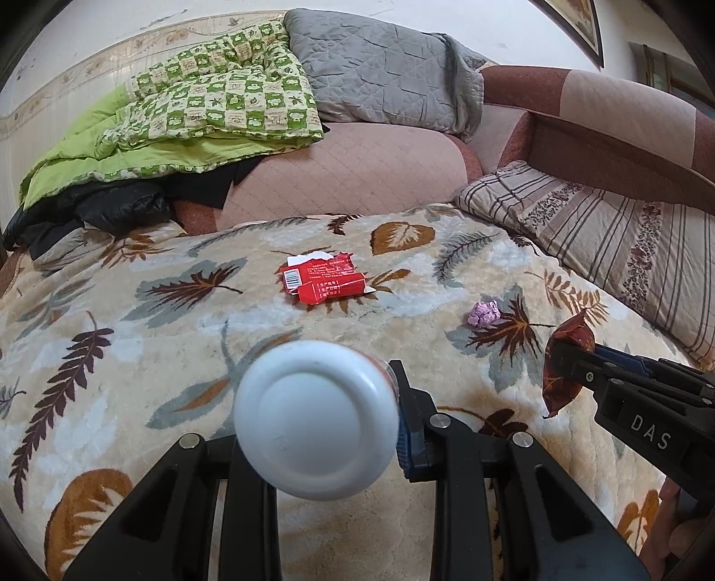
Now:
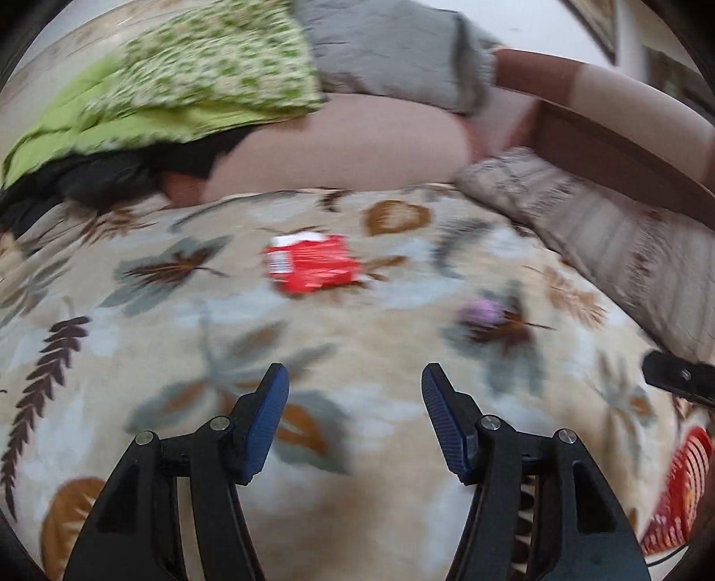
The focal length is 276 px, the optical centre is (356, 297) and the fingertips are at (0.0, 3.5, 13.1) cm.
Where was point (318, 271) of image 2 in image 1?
[329, 285]
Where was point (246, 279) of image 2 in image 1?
[262, 294]
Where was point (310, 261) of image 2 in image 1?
[321, 277]
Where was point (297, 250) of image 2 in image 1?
[309, 268]
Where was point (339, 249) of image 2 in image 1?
[348, 265]
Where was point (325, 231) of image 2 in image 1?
[334, 251]
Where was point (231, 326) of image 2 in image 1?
[250, 334]
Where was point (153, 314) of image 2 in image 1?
[175, 326]
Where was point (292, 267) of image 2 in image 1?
[304, 283]
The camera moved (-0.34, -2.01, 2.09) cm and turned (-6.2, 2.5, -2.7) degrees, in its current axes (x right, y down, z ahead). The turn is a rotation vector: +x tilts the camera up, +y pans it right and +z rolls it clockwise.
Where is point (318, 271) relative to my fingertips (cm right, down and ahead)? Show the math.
In image 1: (329, 285)
Lens distortion: small
Without the rotation = (329, 285) rotated by (6.2, -2.5, 2.7) degrees = (318, 253)
Shift in y = 253 − 271 = -18 px
Pixels from centre = 253 − 297 = -44 px
Depth = (focal length × move down − pixels from centre × move ahead) / shift = (276 × (-2.01) − (-44) × 2.09) / (-18) = (-554.76 − (-91.96)) / (-18) = -462.8 / (-18) = 25.7 cm
Right of the camera = (x − centre x) × depth / focal length = (318 − 356) × 25.7 / 276 = -3.5 cm
Down from the camera = (y − centre y) × depth / focal length = (271 − 297) × 25.7 / 276 = -2.4 cm
Offset = (right, down, depth) − fingertips = (-3.5, -2.4, 25.7) − (0.0, 3.5, 13.1) = (-3.5, -5.9, 12.6) cm
Between the fingers? no
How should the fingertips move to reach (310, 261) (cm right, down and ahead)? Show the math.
In image 1: (321, 277)
Lens distortion: small
Without the rotation = (321, 277) rotated by (6.2, -2.5, 2.7) degrees = (310, 244)
Shift in y = 244 − 261 = -17 px
Pixels from centre = 244 − 297 = -53 px
Depth = (focal length × move down − pixels from centre × move ahead) / shift = (276 × (-2.01) − (-53) × 2.09) / (-17) = (-554.76 − (-110.77)) / (-17) = -443.99 / (-17) = 26.1 cm
Right of the camera = (x − centre x) × depth / focal length = (310 − 356) × 26.1 / 276 = -4.4 cm
Down from the camera = (y − centre y) × depth / focal length = (261 − 297) × 26.1 / 276 = -3.4 cm
Offset = (right, down, depth) − fingertips = (-4.4, -3.4, 26.1) − (0.0, 3.5, 13.1) = (-4.4, -6.9, 13.0) cm
Between the fingers? no
